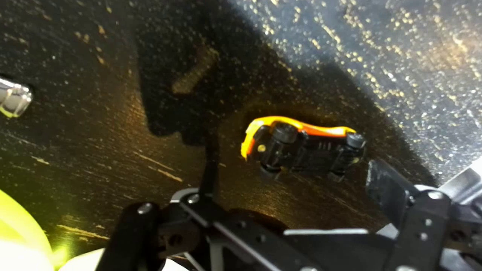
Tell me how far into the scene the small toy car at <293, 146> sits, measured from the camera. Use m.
About 0.145 m.
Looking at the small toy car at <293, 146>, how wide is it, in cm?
About 2.8 cm.
